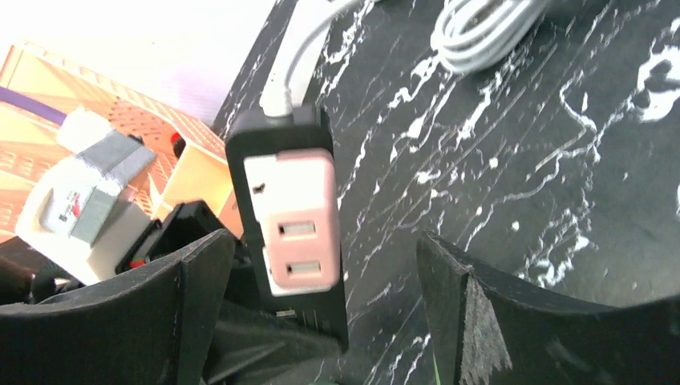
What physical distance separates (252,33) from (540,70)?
518 mm

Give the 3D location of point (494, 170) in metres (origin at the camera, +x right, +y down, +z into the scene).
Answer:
(0.109, -0.018, 0.245)

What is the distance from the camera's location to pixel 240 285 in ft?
0.767

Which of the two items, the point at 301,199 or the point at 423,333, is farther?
the point at 423,333

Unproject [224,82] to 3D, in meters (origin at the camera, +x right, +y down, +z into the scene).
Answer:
(-0.213, -0.208, 0.632)

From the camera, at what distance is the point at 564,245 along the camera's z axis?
0.664ft

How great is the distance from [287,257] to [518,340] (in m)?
0.079

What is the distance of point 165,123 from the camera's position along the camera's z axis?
0.626 m

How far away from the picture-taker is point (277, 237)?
12.1 centimetres

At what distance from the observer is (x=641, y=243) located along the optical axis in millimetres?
180

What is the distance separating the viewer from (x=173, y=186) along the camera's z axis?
424 millimetres

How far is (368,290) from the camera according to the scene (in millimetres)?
287

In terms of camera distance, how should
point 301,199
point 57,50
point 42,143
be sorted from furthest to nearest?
point 42,143, point 57,50, point 301,199

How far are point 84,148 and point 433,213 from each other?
220 mm

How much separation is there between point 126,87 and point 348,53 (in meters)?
0.380

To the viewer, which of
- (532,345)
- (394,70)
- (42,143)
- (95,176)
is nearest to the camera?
(532,345)

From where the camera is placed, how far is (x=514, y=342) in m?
0.067

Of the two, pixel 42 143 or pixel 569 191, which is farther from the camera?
pixel 42 143

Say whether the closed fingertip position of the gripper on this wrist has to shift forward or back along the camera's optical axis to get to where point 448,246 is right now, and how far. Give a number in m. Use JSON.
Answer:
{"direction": "back", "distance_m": 0.029}

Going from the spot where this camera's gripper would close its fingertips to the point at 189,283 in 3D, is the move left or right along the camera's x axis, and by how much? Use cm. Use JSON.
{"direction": "left", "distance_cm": 3.8}

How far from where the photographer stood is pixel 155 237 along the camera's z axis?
0.193 m

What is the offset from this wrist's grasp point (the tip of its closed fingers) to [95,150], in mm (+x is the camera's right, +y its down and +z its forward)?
(-99, -37, 1)

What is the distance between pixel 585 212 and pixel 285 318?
186mm

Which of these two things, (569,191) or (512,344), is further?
(569,191)

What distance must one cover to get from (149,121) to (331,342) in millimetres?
567

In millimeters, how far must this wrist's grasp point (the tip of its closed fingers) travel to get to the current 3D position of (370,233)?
158

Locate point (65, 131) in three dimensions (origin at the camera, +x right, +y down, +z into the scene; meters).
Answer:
(-0.127, -0.030, 0.158)
